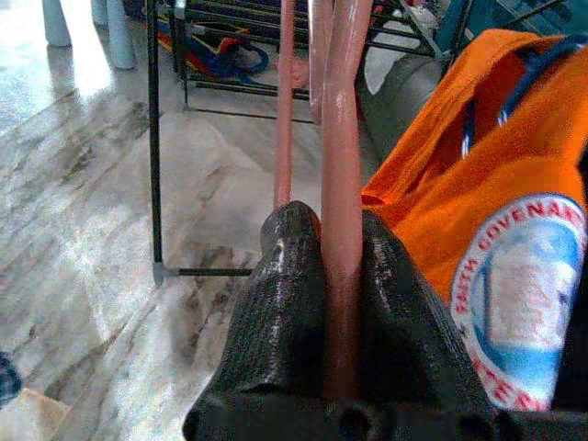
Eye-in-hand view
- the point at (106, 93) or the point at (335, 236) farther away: point at (106, 93)
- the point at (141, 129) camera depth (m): 1.107
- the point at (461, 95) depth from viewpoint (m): 0.281
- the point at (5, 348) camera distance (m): 0.675
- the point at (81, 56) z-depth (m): 1.272
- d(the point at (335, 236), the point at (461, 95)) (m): 0.261
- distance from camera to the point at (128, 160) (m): 1.020
